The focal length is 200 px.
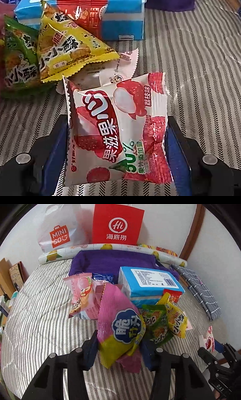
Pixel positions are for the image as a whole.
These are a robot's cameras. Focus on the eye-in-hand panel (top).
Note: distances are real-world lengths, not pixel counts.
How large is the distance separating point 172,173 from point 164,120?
0.099 feet

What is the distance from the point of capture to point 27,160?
0.075 m

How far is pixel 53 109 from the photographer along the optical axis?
184mm

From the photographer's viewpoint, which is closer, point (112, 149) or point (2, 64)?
point (112, 149)

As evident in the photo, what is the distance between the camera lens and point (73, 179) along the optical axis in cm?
10.7

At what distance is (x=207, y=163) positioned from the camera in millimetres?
75

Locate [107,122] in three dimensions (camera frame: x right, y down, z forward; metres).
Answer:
(-0.007, 0.014, 0.111)

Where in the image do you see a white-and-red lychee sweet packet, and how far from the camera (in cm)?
(116,127), 10.9 cm

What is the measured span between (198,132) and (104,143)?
9.3 cm

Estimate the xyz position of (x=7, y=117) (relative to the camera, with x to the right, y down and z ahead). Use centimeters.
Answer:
(-11.1, 2.3, 17.9)

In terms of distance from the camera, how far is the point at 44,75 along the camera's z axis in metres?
0.159

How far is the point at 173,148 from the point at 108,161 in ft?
0.123

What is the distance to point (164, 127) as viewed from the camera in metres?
0.108

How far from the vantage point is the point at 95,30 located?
0.198 m

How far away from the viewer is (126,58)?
0.638ft

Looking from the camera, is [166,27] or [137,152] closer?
[137,152]

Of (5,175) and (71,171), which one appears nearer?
(5,175)

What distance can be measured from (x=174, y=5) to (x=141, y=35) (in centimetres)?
9.5
